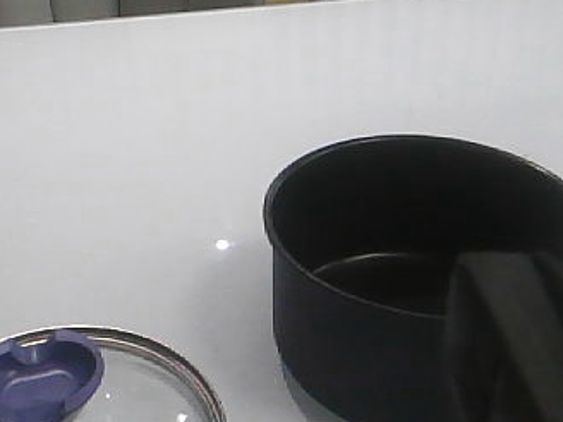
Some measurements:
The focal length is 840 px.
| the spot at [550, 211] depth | 18.5 inches. |
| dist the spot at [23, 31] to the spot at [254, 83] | 11.4 inches. |
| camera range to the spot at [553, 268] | 4.1 inches. |
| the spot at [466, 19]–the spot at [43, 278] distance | 23.0 inches. |
